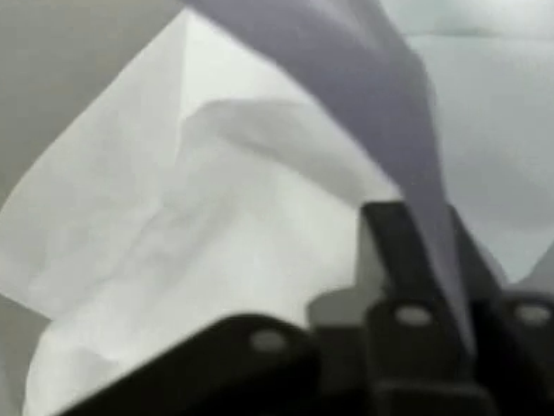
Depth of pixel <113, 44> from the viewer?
10 in
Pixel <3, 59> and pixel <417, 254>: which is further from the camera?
Pixel <3, 59>
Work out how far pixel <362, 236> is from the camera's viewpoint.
6 in
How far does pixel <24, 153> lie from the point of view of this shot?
10 in
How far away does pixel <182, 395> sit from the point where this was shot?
4 in
